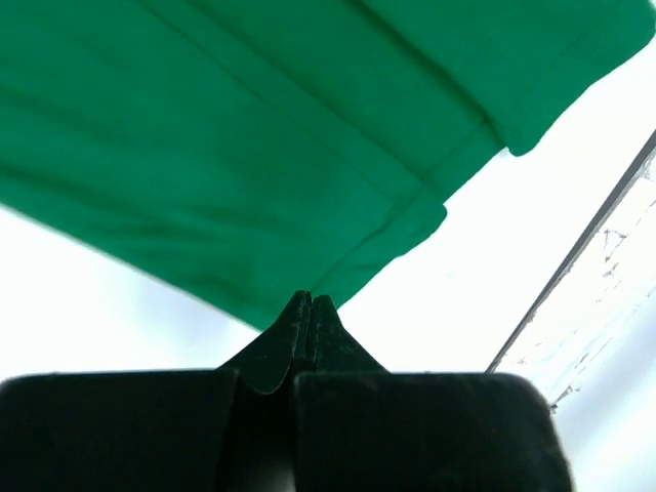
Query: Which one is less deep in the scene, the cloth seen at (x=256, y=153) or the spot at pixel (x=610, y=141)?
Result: cloth seen at (x=256, y=153)
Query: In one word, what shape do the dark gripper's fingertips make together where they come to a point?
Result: Triangle
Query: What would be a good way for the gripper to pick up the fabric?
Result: Pinch an edge gently
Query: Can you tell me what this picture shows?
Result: A dark gripper points toward a piece of green fabric with folds and seams, lying on a bright white surface.
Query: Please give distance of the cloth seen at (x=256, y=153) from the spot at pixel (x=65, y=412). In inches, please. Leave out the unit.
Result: 6.1
